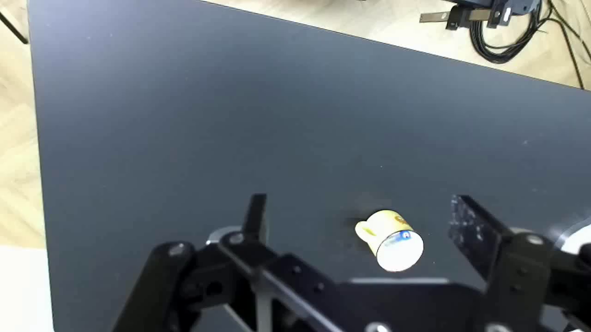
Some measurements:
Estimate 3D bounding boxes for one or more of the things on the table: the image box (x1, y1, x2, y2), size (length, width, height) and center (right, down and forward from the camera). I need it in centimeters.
- yellow mug: [355, 210, 424, 272], [9.3, 8.1, 9.2], [18.6, 14.3, 67.2] cm

